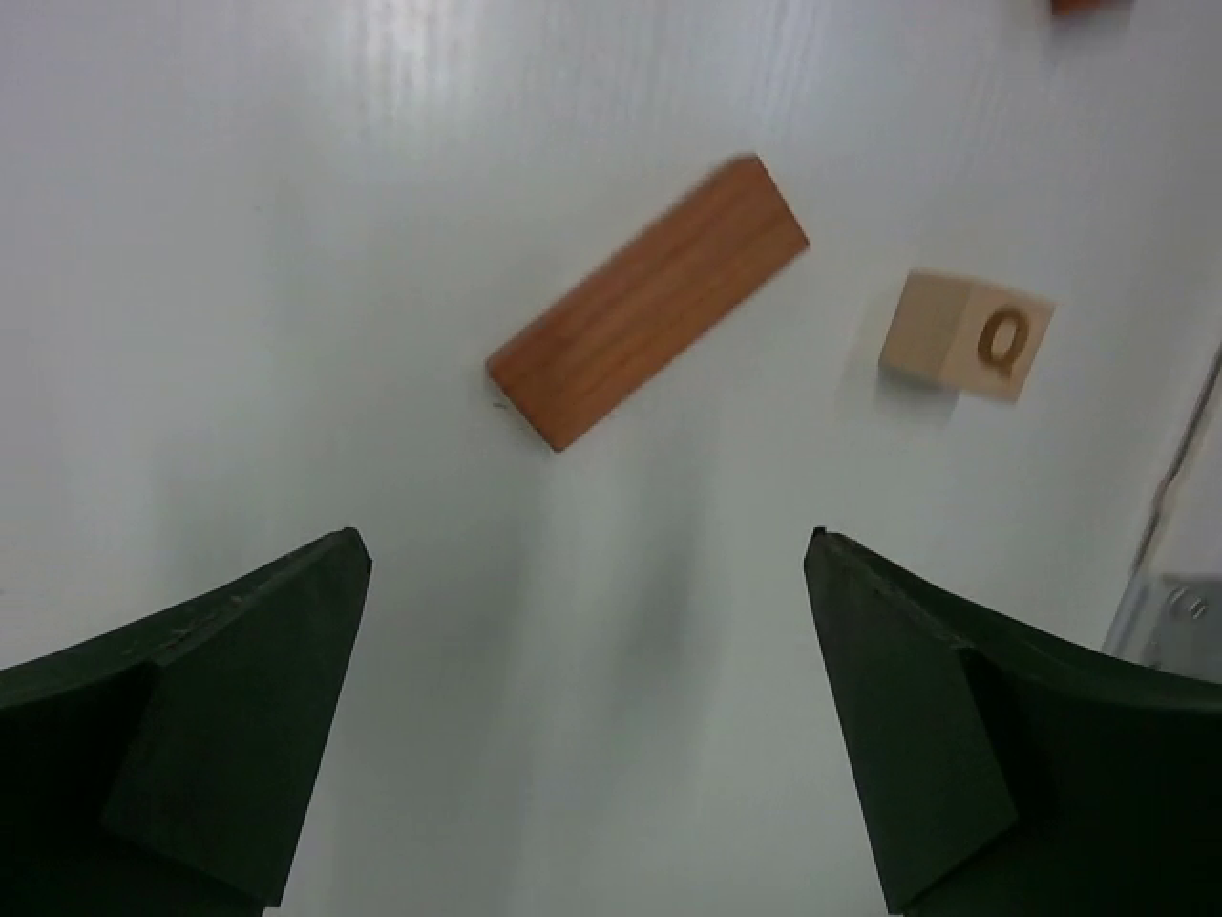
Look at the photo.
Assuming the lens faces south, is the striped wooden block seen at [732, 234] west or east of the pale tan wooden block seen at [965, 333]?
East.
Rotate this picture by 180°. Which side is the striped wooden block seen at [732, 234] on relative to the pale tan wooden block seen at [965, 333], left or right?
Right.
